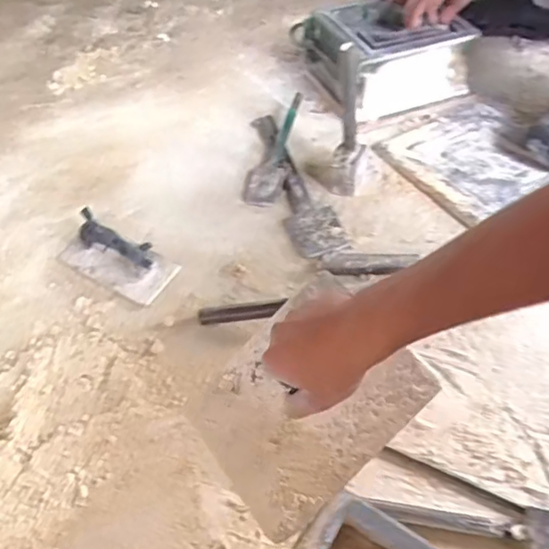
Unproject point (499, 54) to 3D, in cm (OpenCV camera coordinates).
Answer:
(45.6, -44.5, 117.2)

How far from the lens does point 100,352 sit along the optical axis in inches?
30.52

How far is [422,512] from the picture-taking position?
1.993 ft

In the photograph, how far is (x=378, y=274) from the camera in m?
0.825

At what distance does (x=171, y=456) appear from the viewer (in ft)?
2.257

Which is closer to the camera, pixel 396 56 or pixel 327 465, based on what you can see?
pixel 327 465

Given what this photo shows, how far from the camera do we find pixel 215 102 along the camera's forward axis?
3.622 feet

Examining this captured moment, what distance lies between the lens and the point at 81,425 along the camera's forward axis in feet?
2.355

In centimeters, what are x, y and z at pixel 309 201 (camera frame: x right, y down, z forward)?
(5.6, -11.6, 92.6)

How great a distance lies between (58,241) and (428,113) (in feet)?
2.223

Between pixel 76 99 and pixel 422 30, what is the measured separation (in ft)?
2.261

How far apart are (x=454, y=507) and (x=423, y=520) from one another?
0.136 ft

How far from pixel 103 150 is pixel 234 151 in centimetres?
24.0

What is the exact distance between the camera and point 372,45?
3.133 feet

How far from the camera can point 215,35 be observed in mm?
1291

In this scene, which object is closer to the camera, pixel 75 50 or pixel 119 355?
pixel 119 355

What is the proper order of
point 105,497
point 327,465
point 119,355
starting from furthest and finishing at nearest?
point 119,355 → point 105,497 → point 327,465

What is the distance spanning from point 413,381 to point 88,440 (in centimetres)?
41.3

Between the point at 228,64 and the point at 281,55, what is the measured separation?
111 mm

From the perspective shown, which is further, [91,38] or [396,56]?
[91,38]

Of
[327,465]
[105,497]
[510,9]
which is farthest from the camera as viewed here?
[510,9]

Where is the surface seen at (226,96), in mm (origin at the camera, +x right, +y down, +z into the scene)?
(-93, -345, 1123)

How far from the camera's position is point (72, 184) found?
98.6 cm
